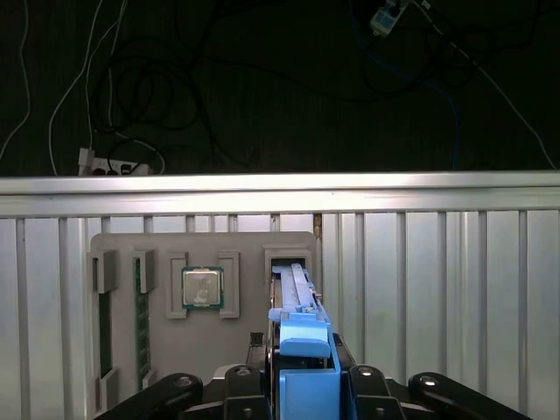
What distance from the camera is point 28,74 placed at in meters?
1.14

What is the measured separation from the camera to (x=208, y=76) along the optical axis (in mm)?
1139

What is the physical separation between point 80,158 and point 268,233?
101.7cm

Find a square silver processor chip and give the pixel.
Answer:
[201, 287]

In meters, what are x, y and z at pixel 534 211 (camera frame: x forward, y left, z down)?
(0.330, -0.245, -0.003)

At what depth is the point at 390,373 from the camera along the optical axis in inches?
13.03

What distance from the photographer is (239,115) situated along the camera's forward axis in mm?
1145

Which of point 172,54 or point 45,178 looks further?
point 172,54

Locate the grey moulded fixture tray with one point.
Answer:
(249, 247)

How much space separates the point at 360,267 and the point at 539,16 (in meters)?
1.36

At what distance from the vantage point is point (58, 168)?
114.1 centimetres

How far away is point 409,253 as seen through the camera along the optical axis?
0.33 metres

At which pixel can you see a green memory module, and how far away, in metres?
(141, 327), 0.299 metres

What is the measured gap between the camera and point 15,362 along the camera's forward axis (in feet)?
1.06

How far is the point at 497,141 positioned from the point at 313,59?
2.255ft

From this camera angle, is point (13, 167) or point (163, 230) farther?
point (13, 167)

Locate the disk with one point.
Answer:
(297,293)

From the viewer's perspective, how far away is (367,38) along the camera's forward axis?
1147 millimetres

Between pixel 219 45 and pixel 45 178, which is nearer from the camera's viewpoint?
pixel 45 178

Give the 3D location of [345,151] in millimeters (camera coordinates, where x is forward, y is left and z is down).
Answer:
(1159, -218, -210)

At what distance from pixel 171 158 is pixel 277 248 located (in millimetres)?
931
